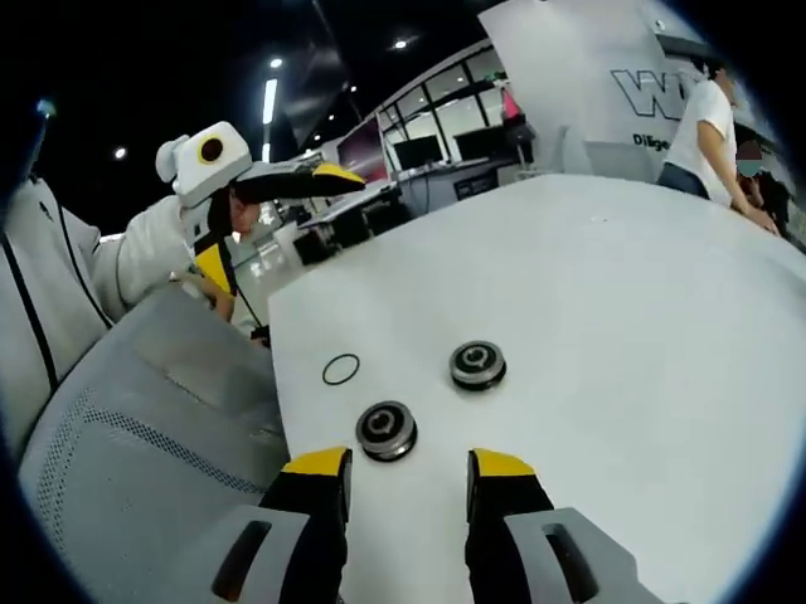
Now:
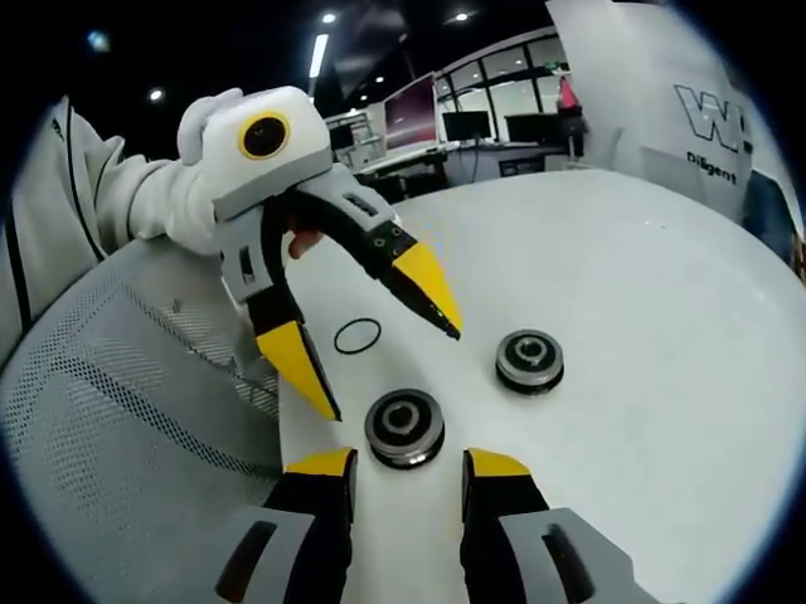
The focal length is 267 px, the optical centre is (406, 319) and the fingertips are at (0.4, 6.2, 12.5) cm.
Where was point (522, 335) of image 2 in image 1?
[468, 346]
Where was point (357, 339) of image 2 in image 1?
[340, 372]
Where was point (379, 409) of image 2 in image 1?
[365, 419]
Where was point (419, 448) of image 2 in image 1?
[397, 441]
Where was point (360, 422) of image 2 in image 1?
[352, 430]
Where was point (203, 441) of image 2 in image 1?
[223, 470]
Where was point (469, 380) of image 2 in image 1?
[431, 388]
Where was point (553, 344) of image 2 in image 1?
[493, 348]
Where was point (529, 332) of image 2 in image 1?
[474, 343]
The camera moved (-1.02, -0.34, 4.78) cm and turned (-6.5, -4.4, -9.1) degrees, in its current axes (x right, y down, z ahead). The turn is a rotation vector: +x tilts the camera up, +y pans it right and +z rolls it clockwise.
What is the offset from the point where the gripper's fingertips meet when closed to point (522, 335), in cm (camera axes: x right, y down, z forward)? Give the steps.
In image 1: (468, 346)
Lens distortion: too large to triangulate
Depth ≈ 15.7 cm
Right of the camera ≈ 7.3 cm
Down from the camera ≈ 1.0 cm
Offset = (right, down, depth) − fingertips = (7.3, 1.0, 15.7) − (0.4, 6.2, 12.5) = (6.9, -5.2, 3.2) cm
If I closed now, would that point be between the fingertips? no
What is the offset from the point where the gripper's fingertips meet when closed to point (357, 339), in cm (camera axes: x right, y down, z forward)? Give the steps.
In image 1: (340, 372)
Lens distortion: small
With the camera's turn undone = (340, 372) rotated by (6.5, 4.4, 9.1) degrees = (357, 331)
Shift in y = 331 − 339 = -8 px, too small to triangulate
Depth ≈ 22.1 cm
Right of the camera = (x − centre x) × depth ÷ focal length = (357 − 406) × 22.1 ÷ 267 = -4.1 cm
Down from the camera = (y − centre y) × depth ÷ focal length = (339 − 319) × 22.1 ÷ 267 = 1.7 cm
Offset = (right, down, depth) − fingertips = (-4.1, 1.7, 22.1) − (0.4, 6.2, 12.5) = (-4.5, -4.5, 9.6) cm
If I closed now, would that point be between the fingertips? no
